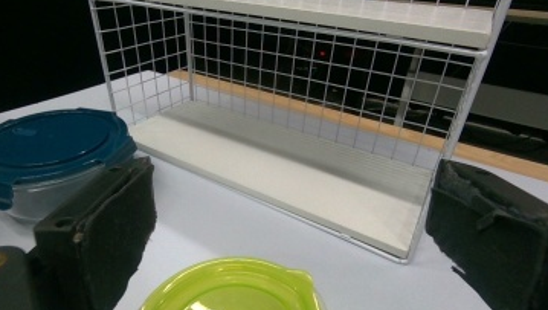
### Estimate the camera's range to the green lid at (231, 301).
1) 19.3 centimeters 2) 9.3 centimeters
1

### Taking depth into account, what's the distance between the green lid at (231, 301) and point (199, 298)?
1.9 centimeters

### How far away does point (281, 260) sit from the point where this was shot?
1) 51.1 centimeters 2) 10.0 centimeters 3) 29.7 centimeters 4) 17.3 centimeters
3

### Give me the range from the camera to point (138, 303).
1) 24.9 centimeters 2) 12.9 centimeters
1

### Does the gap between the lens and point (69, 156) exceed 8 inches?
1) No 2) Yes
2

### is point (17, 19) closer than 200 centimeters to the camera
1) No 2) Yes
2

